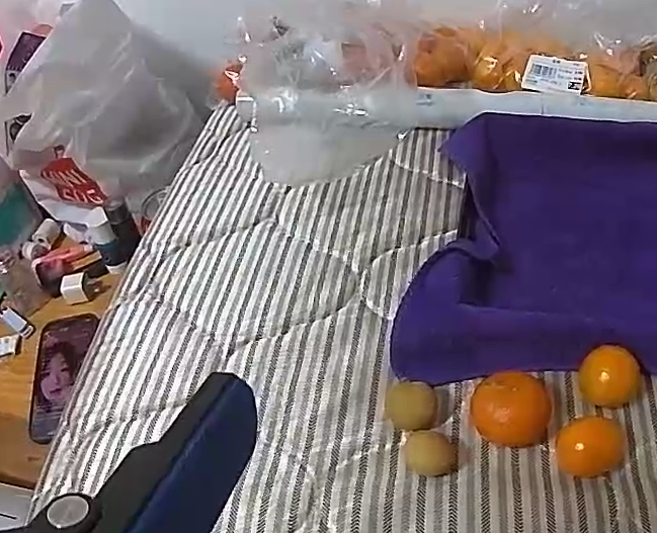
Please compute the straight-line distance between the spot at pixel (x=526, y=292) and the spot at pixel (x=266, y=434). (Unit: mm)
182 millimetres

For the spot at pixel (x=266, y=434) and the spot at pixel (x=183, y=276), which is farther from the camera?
The spot at pixel (x=183, y=276)

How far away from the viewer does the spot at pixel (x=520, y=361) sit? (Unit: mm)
335 millimetres

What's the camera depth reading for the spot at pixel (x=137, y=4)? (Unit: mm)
662 millimetres

